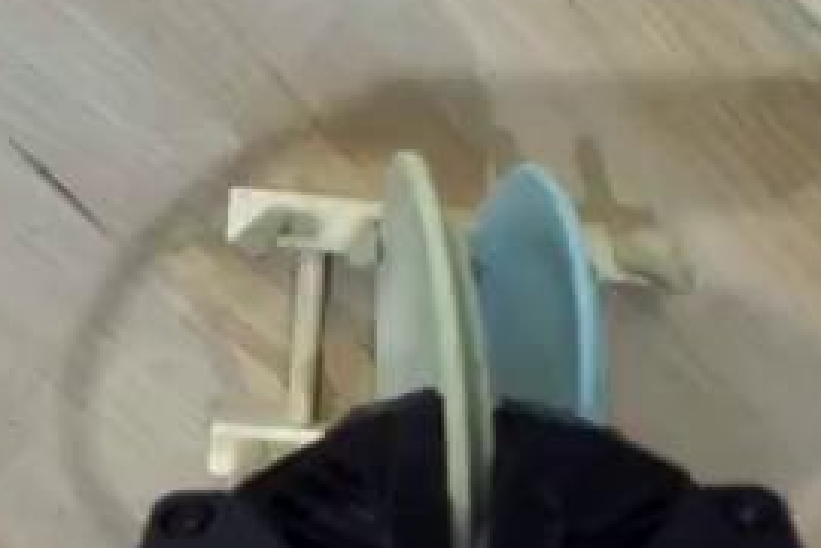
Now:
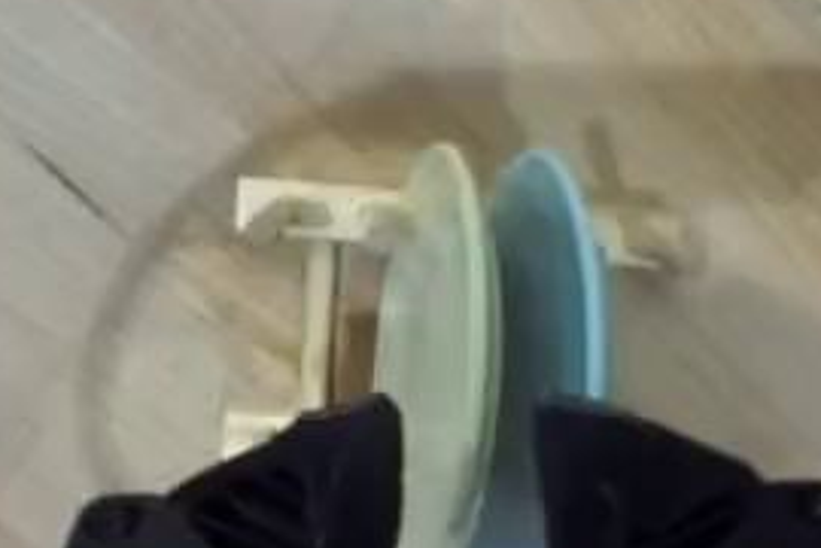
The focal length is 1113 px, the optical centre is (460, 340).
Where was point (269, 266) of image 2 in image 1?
[258, 274]
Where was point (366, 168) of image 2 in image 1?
[359, 180]
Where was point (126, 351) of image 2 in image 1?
[113, 355]
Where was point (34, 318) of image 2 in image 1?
[22, 320]
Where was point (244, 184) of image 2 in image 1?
[237, 193]
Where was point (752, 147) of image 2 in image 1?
[742, 161]
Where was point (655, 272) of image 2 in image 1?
[646, 289]
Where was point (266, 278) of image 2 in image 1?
[255, 286]
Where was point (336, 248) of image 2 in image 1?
[326, 258]
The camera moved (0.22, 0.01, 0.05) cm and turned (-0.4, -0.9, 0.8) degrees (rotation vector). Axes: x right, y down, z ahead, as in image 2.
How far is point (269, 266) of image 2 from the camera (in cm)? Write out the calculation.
Same point in image 1: (258, 274)
Lens distortion: small
Without the rotation = (258, 274) rotated by (0.4, 0.9, -0.8) degrees = (275, 269)
Disparity in x = 275 - 269 = 6 px, too small to triangulate
Depth by eye ≈ 32.6 cm
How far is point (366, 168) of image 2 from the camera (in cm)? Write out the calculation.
Same point in image 1: (359, 180)
Lens distortion: small
Without the rotation = (359, 180) rotated by (0.4, 0.9, -0.8) degrees = (374, 174)
Disparity in x = 374 - 366 = 8 px, too small to triangulate
Depth by eye ≈ 32.3 cm
